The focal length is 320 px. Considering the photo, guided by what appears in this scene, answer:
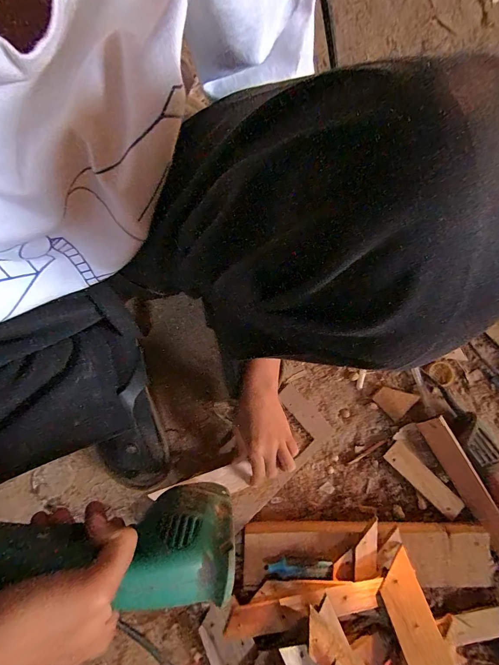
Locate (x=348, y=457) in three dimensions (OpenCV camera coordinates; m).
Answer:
(0.156, 0.199, 0.486)

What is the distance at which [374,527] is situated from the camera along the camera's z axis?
40.8cm

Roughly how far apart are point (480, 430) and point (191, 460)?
16.92 inches

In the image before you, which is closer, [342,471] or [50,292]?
[50,292]

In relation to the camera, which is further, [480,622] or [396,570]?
[480,622]

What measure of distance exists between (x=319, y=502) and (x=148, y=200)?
1.542 feet

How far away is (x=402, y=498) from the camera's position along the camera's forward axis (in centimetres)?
46.6

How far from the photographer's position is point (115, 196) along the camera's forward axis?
0.595 ft

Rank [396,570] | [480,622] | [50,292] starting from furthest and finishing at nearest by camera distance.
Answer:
[480,622] → [396,570] → [50,292]

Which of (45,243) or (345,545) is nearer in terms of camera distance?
(45,243)

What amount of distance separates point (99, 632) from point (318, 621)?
289mm

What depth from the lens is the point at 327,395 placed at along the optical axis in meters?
0.507

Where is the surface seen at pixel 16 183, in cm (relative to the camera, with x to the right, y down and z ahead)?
(-11.5, -7.3, 16.5)

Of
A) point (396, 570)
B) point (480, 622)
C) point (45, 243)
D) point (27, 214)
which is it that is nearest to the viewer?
point (27, 214)

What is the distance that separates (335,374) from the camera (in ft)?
1.685

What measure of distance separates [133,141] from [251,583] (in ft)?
1.684

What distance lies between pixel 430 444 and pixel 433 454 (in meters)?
0.014

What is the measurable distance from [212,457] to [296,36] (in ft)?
1.549

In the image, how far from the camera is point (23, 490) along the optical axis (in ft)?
1.522

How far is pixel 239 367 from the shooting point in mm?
415

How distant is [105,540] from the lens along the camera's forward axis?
0.602 ft

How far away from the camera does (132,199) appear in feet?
0.602

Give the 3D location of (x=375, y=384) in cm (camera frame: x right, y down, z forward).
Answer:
(20.3, 8.8, 50.3)
